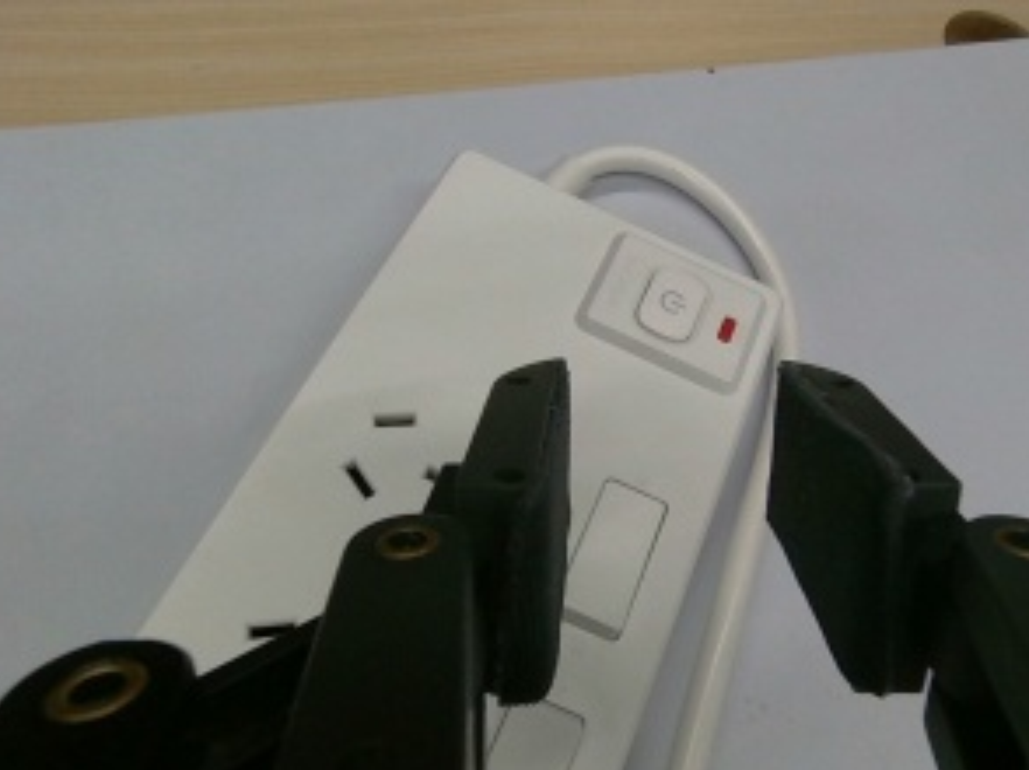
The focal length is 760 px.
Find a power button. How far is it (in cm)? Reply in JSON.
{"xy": [673, 302], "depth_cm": 17.1}
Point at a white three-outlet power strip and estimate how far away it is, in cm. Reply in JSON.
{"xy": [523, 281], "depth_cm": 16.8}
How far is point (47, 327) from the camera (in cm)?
16.8
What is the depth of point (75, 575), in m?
0.150
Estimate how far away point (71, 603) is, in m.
0.148
